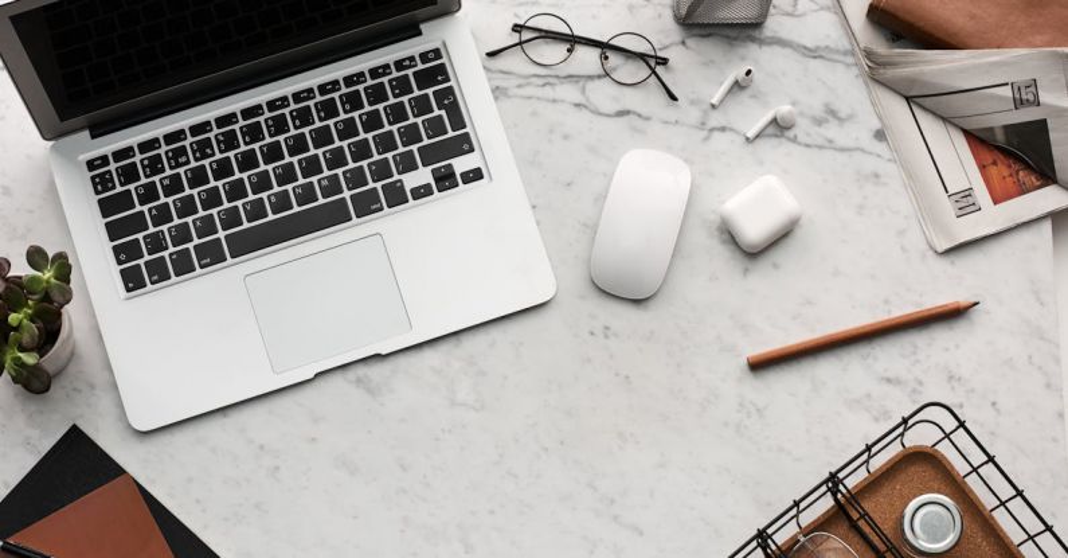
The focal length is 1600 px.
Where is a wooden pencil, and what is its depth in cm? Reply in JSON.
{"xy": [859, 332], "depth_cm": 118.1}
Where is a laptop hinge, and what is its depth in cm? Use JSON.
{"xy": [253, 81], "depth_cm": 118.4}
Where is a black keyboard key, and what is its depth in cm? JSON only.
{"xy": [288, 227], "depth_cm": 117.1}
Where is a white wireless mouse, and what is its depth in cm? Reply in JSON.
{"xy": [640, 223], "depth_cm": 116.2}
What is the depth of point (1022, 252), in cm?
119.6
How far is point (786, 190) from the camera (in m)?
1.183
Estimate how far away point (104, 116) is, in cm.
117.0
